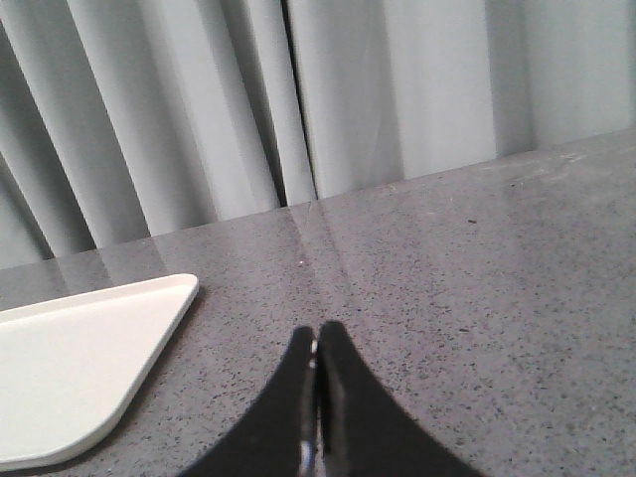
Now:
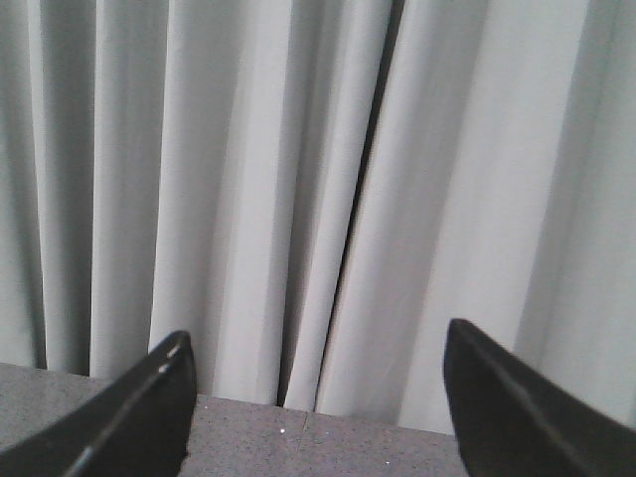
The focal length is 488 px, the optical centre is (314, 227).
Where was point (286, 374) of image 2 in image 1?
[279, 175]
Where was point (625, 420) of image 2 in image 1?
[627, 84]
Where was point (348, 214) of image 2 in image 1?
out of view
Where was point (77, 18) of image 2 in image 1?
out of view
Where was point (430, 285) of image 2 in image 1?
[388, 29]
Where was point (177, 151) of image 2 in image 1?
out of view
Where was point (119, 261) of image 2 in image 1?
[75, 126]
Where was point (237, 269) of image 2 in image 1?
[188, 86]
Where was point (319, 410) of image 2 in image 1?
[322, 197]
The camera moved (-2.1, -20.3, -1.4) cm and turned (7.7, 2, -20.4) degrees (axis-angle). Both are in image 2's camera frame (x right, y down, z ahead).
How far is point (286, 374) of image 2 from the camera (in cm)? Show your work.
In image 1: (279, 175)
Lens distortion: small
Without the rotation = (279, 175) rotated by (-7.7, -2, 20.4) degrees = (271, 227)
Shift in y = 227 - 374 = -147 px
Pixels from centre = 227 - 227 = 0 px
Depth = (focal length * move down - pixels from centre * move ahead) / shift = (488 * (-20.3) - 0 * (-1.4)) / (-147) = (-9906.4 - 0) / (-147) = -9906.4 / (-147) = 67.4 cm
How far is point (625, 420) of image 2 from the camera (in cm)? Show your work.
In image 1: (627, 84)
Lens distortion: small
Without the rotation = (627, 84) rotated by (-7.7, -2, 20.4) degrees = (617, 263)
Shift in y = 263 - 420 = -157 px
Pixels from centre = 263 - 227 = 36 px
Depth = (focal length * move down - pixels from centre * move ahead) / shift = (488 * (-20.3) - 36 * (-1.4)) / (-157) = (-9906.4 - (-50.4)) / (-157) = -9856 / (-157) = 62.8 cm
